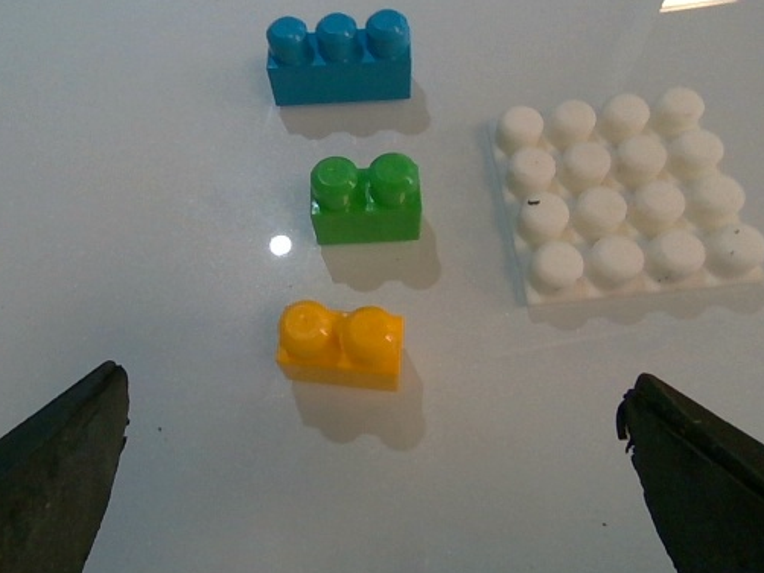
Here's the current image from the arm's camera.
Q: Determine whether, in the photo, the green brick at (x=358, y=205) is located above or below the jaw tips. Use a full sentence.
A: In the photo, the green brick at (x=358, y=205) is above the jaw tips.
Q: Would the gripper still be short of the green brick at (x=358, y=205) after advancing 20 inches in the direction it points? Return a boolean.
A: False
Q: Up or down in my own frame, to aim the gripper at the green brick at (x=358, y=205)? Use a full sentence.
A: To aim directly at the green brick at (x=358, y=205), the end effector must shift, in its own frame, down.
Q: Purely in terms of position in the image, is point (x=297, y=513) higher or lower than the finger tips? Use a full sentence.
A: Point (x=297, y=513) is lower in the image.
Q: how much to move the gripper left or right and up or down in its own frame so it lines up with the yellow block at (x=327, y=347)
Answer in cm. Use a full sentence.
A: Aligning the claw with the yellow block at (x=327, y=347) in gripper coordinates takes 0.4 centimeters left and 11.7 centimeters down.
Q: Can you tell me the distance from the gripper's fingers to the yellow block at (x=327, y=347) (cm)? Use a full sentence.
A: Measured at the fingertips, my distance to the yellow block at (x=327, y=347) is 19.8 centimeters.
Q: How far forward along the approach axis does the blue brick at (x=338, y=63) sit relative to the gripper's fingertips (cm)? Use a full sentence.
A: Measured along the approach axis, the fingertips are short of the blue brick at (x=338, y=63) by 32.5 centimeters.
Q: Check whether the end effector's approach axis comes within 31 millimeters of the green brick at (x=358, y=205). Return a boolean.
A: False
